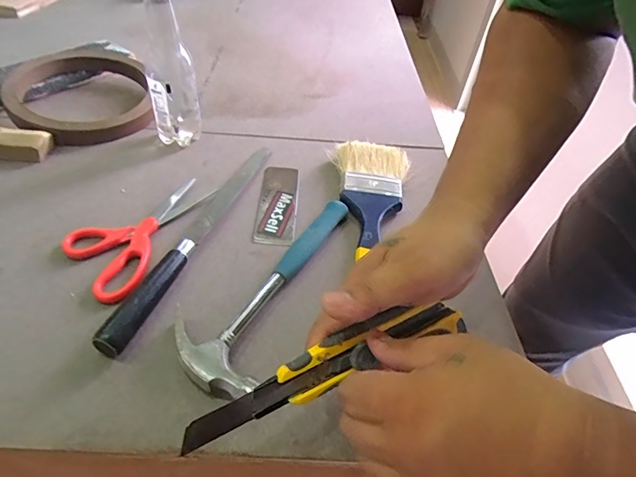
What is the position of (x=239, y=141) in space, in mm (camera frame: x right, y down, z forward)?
(-106, -131, 567)

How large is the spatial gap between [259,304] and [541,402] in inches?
9.11

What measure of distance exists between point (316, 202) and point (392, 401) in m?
0.304

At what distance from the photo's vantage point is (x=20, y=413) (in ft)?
0.965

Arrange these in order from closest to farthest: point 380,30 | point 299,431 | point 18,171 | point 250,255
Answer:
1. point 299,431
2. point 250,255
3. point 18,171
4. point 380,30

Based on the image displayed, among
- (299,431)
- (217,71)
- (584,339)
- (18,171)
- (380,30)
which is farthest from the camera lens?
(380,30)

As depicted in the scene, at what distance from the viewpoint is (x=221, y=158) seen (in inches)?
20.98

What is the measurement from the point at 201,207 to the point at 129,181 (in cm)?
10.4

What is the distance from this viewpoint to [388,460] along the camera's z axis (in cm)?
21.6

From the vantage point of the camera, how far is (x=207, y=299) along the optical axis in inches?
15.18

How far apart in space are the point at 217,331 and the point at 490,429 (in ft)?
0.779

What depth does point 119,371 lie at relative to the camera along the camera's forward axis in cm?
32.7

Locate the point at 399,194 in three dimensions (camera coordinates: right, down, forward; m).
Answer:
(0.097, -0.053, 0.504)

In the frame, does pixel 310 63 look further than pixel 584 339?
Yes

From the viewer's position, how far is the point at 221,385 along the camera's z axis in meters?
0.309

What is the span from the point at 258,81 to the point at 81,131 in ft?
0.962

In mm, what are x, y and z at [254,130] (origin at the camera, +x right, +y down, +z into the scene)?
(-89, -152, 587)

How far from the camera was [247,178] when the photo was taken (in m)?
0.500

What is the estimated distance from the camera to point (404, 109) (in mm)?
665

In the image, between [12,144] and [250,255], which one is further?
[12,144]

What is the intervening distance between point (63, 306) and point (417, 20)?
97.28 inches

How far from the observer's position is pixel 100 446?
29.0 centimetres

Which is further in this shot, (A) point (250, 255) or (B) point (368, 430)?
(A) point (250, 255)
